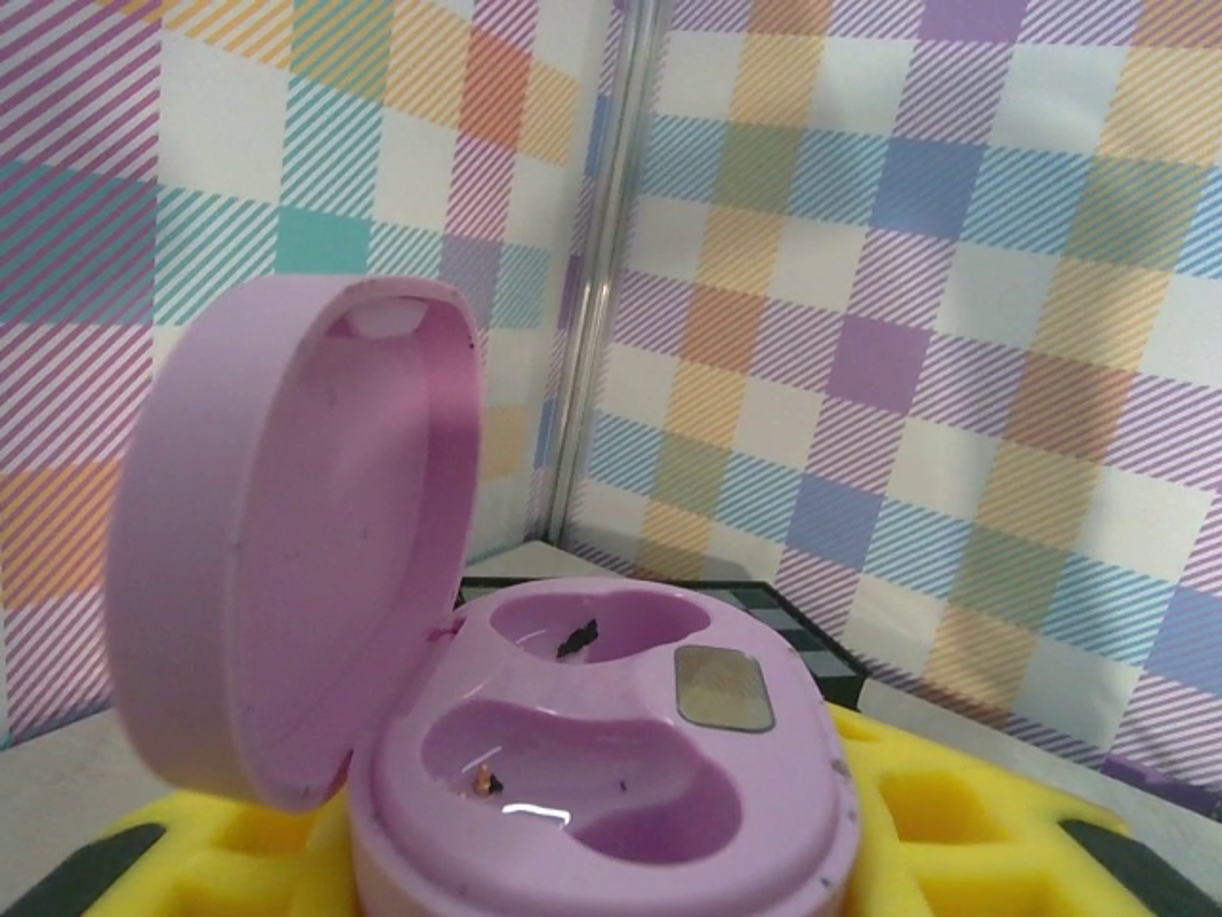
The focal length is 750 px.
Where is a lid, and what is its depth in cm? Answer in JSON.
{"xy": [294, 505], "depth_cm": 6.6}
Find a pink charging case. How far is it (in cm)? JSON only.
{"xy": [294, 654], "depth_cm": 6.8}
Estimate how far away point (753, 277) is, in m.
0.83
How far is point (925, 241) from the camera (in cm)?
73.8
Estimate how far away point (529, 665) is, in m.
0.07
